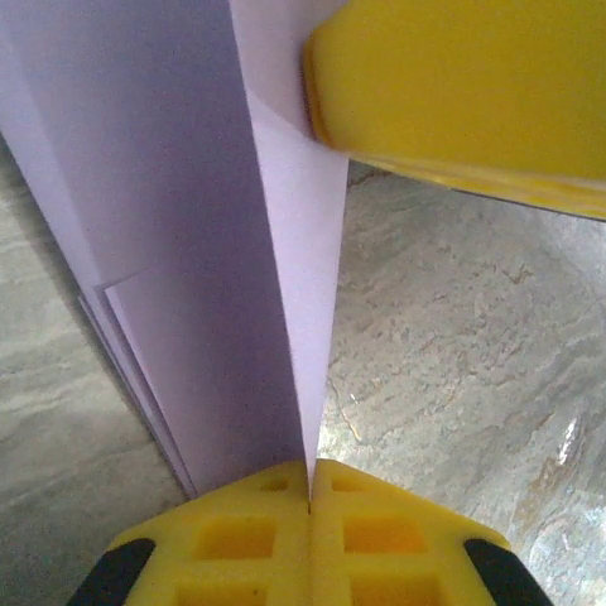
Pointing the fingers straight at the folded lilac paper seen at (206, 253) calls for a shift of 16 mm to the left and 45 mm up.
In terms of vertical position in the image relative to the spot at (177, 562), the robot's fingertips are further up.
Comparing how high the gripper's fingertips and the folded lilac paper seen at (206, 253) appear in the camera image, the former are lower.
